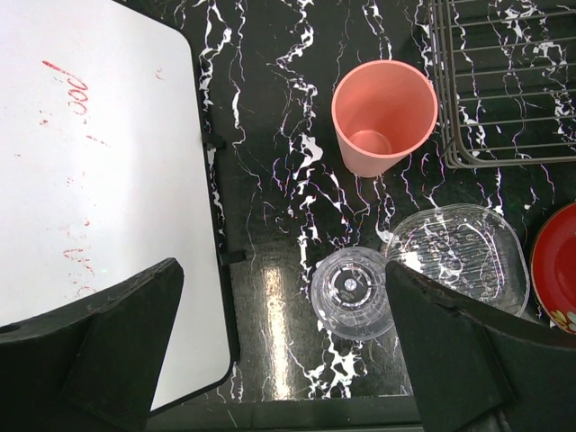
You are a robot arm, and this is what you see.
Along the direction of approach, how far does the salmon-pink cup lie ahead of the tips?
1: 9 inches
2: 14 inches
1

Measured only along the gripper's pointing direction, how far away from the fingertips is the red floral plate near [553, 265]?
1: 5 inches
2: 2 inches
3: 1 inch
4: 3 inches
1

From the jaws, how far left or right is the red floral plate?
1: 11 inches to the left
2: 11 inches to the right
2

